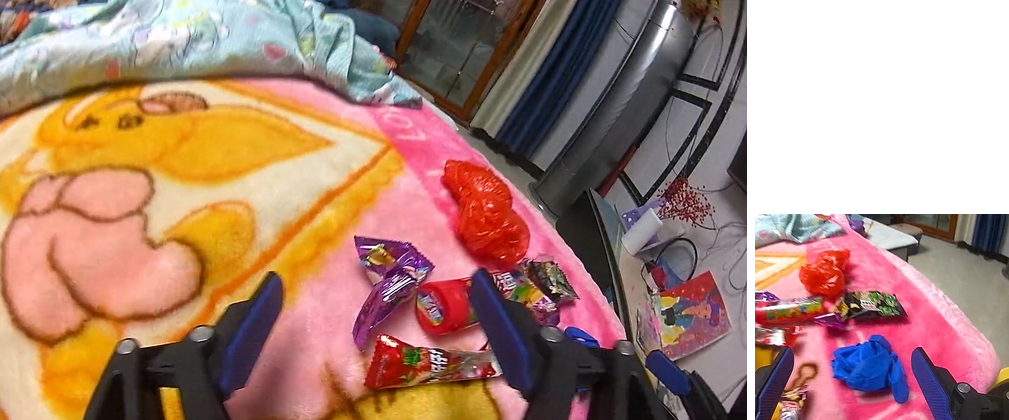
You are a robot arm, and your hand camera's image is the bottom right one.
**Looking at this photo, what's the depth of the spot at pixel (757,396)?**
6.4 centimeters.

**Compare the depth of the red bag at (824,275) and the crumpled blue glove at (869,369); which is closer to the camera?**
The crumpled blue glove.

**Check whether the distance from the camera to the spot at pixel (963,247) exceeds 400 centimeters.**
No.

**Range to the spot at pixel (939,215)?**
202.9 centimeters.

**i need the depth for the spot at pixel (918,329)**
22.9 centimeters.

